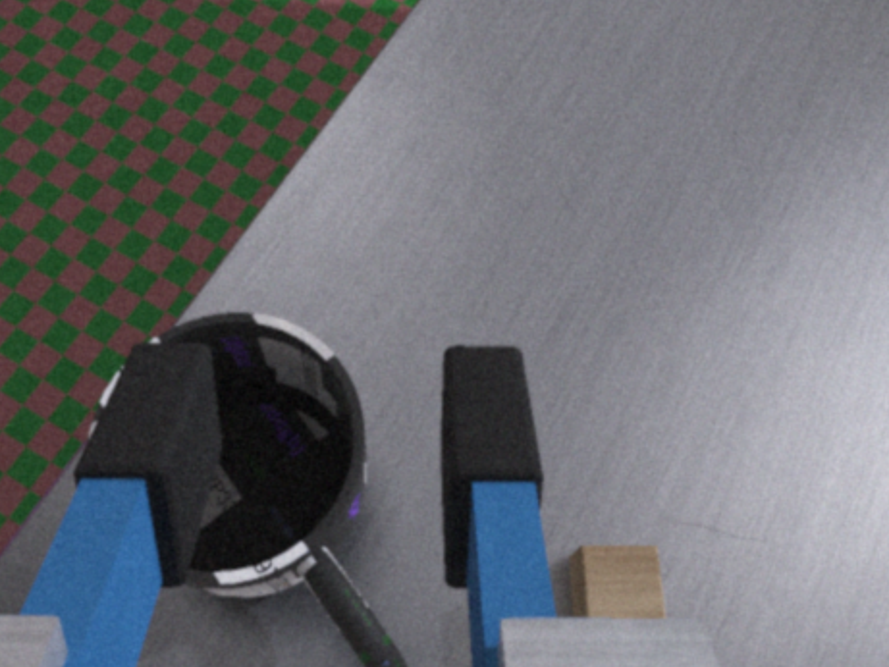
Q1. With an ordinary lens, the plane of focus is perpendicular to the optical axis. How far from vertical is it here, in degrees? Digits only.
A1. 69

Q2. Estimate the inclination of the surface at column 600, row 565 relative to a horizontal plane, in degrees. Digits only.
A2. 0

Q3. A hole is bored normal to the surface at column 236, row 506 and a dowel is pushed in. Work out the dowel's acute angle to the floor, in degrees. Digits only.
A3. 90

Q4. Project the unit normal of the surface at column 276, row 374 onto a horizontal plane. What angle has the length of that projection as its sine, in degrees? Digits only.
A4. 85

